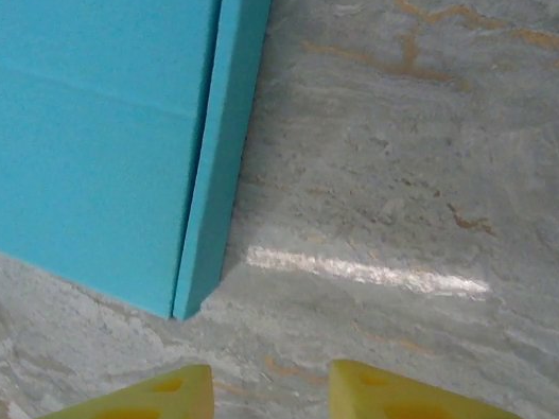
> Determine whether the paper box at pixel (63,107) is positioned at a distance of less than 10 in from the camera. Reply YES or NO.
YES
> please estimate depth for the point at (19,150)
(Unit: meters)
I'd say 0.131 m.
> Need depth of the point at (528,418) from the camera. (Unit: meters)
It's about 0.136 m away.
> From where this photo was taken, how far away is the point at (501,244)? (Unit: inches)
Somewhere near 4.9 in.
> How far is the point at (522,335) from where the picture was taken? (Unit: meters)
0.130 m or so.
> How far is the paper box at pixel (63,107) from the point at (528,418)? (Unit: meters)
0.178 m or so.
